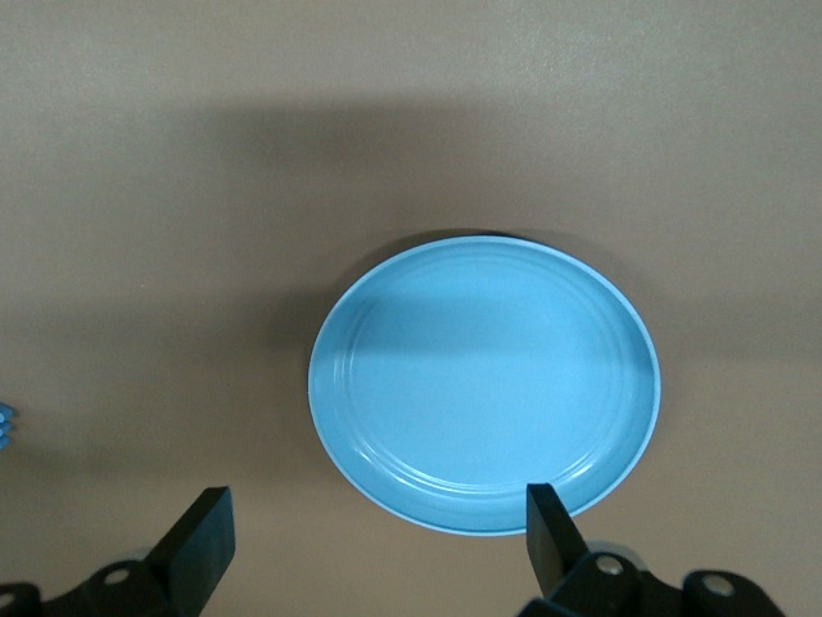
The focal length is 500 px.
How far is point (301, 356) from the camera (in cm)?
30.8
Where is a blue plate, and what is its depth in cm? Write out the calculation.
Location: (483, 366)
Edges: (321, 440), (646, 329)
Apparent span = sqrt((646 - 321)^2 + (440 - 329)^2) = 343 px
Physical span: about 19.3 cm
Depth = focal length * physical span / apparent span = 500 * 19.3 / 343 = 28.1 cm
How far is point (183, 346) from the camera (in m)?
0.315
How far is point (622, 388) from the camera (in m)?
0.281
